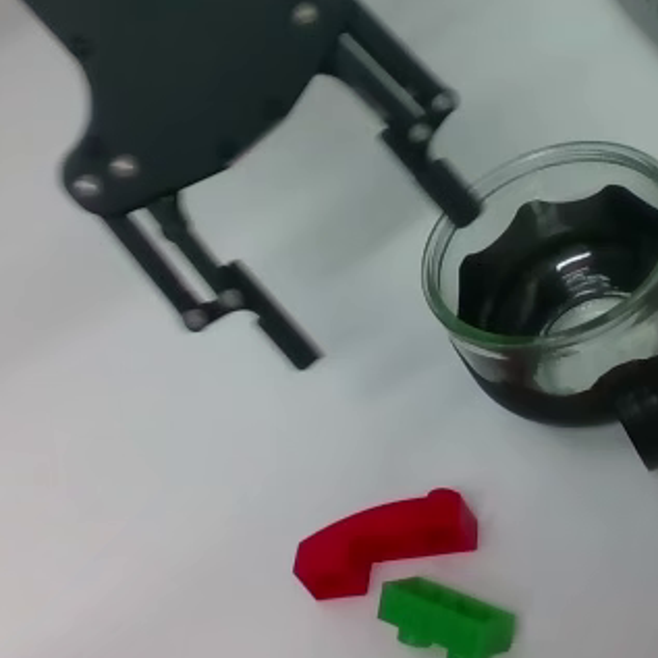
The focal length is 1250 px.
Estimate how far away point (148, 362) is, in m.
0.45
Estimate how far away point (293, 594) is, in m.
0.35
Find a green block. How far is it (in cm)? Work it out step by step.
Position in the image: (428, 613)
Opposite edges: (380, 597), (507, 649)
Span in pixels = sqrt((507 - 380)**2 + (649 - 597)**2) = 137 px
Physical span ~ 3.4 cm
Distance from the camera = focal length * physical span / span in pixels = 1250 * 3.4 / 137 = 31.0 cm
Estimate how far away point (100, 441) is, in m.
0.43
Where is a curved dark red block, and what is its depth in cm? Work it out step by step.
Position in the image: (434, 524)
Opposite edges: (299, 577), (468, 509)
Span in pixels = sqrt((468 - 299)**2 + (577 - 509)**2) = 182 px
Physical span ~ 4.9 cm
Distance from the camera = focal length * physical span / span in pixels = 1250 * 4.9 / 182 = 33.7 cm
